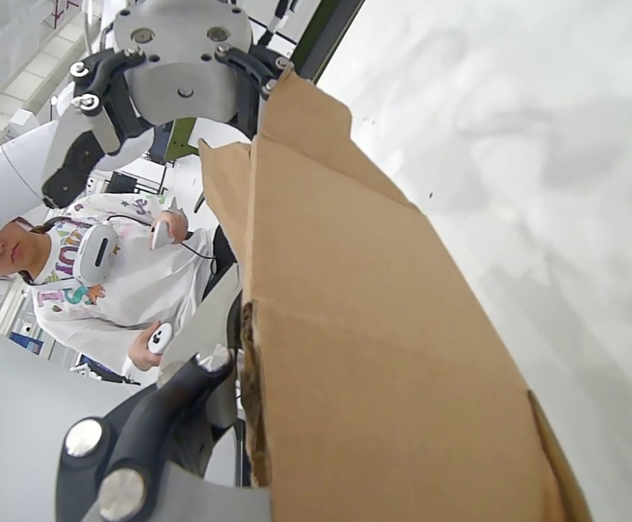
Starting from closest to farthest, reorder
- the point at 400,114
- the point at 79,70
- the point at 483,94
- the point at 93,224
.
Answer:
1. the point at 79,70
2. the point at 483,94
3. the point at 400,114
4. the point at 93,224

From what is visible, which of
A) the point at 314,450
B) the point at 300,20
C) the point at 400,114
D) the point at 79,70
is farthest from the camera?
the point at 300,20

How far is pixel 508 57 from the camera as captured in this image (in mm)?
265

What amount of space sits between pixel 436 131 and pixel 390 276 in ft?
0.859

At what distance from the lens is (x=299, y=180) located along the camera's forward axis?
113 mm

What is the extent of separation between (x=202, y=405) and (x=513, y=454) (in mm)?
75

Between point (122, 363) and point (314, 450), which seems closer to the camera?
point (314, 450)

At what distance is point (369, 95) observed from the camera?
41.9 cm

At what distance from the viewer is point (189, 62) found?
0.519 ft

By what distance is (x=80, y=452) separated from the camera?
0.062m

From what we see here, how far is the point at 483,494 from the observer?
0.073m

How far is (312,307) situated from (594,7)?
0.283m

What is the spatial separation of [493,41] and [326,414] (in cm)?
33.1

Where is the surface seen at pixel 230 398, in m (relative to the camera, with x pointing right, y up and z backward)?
(-0.021, -0.033, -0.081)

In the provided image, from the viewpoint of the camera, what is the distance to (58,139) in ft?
0.476

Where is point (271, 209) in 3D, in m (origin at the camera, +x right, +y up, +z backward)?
(-0.013, 0.015, -0.096)

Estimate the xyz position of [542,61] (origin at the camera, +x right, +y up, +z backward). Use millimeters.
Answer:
(158, 138, -240)

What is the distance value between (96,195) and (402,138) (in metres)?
0.851

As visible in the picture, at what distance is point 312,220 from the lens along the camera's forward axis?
4.00 inches

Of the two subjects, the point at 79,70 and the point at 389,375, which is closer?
the point at 389,375

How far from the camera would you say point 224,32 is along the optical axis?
0.168 meters

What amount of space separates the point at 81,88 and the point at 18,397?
1.225 feet
